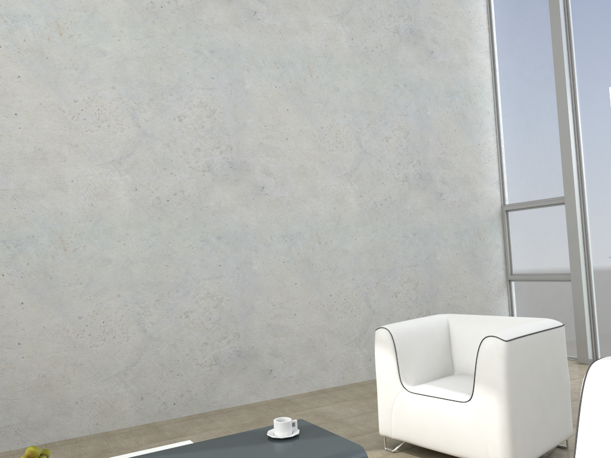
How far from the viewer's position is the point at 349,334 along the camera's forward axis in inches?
186

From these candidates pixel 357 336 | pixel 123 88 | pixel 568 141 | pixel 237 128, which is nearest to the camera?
pixel 123 88

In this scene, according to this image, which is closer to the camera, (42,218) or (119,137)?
(42,218)

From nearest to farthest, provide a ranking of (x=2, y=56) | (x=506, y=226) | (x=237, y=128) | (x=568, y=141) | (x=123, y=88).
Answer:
(x=2, y=56) → (x=123, y=88) → (x=237, y=128) → (x=568, y=141) → (x=506, y=226)

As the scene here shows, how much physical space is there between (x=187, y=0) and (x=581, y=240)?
164 inches

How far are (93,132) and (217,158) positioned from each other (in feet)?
3.06

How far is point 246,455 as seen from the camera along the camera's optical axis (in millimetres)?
1939

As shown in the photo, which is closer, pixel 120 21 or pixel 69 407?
pixel 69 407

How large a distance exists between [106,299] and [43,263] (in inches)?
18.7

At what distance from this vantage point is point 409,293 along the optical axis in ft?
16.8

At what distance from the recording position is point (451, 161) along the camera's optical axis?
556 centimetres

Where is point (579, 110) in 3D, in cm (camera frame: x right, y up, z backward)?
(267, 116, -517)

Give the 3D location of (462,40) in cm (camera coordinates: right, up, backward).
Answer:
(172, 207, -580)

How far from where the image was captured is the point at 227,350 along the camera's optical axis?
162 inches

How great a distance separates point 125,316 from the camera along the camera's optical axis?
12.3 ft

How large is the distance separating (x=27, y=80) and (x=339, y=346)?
317 cm

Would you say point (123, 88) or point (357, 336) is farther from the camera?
point (357, 336)

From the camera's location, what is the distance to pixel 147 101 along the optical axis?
395 centimetres

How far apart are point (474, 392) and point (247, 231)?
2.28 meters

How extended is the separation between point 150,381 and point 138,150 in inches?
66.2

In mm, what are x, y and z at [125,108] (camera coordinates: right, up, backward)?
(-1317, 877, -3860)

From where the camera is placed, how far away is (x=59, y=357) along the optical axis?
3.51 metres

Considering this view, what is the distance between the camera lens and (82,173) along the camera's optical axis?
12.1 feet
